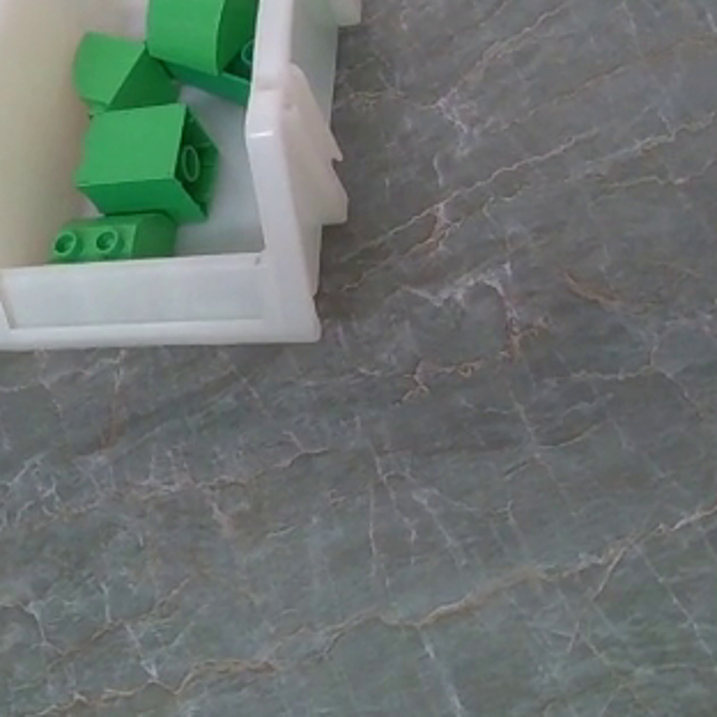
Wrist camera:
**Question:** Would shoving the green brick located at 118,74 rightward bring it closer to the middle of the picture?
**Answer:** yes

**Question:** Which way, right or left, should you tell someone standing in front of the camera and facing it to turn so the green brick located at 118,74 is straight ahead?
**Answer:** right

